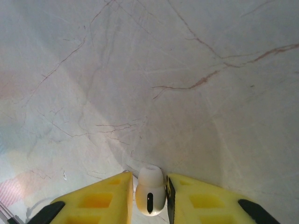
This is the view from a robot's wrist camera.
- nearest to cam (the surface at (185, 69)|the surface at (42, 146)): the surface at (185, 69)
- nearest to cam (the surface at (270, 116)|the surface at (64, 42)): the surface at (270, 116)
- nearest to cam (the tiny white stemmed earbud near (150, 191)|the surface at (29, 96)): the tiny white stemmed earbud near (150, 191)
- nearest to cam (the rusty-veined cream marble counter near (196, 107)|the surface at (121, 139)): the rusty-veined cream marble counter near (196, 107)
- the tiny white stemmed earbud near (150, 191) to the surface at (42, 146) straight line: 147 mm
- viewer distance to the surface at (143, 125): 93 mm
